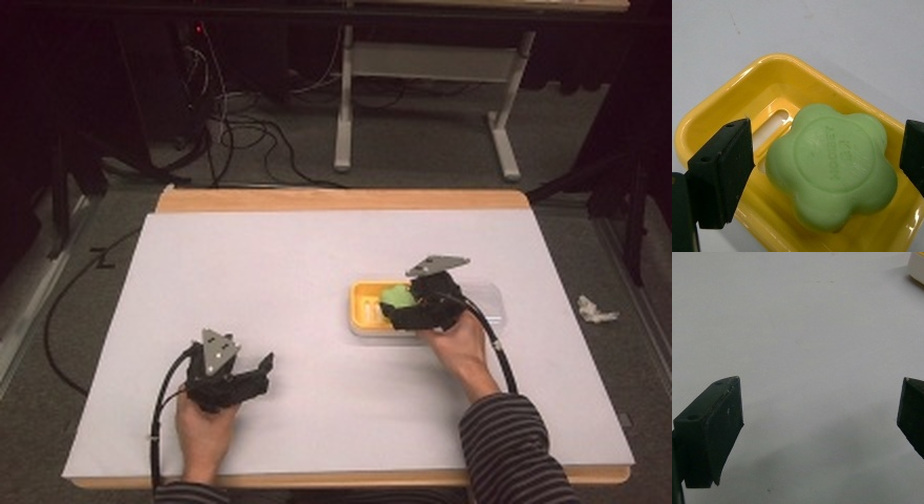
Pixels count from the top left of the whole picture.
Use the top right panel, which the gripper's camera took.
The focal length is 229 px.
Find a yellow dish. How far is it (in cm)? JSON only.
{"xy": [715, 112], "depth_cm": 13.6}
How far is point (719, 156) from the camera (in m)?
0.07
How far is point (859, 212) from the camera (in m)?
0.10
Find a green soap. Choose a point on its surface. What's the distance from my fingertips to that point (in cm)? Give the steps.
Where the fingertips would meet: pixel (825, 139), depth: about 11.2 cm
Green soap: pixel (832, 166), depth: about 10.3 cm
Ahead = object depth - fingertip depth = 10.3 - 11.2 = -0.9 cm
Right of the fingertips: about 0.2 cm
Down from the fingertips: about 1.2 cm
Straight-line distance = sqrt(ahead^2 + right^2 + down^2) = sqrt((-0.9)^2 + 0.2^2 + 1.2^2) = 1.5 cm
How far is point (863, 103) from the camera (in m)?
0.13
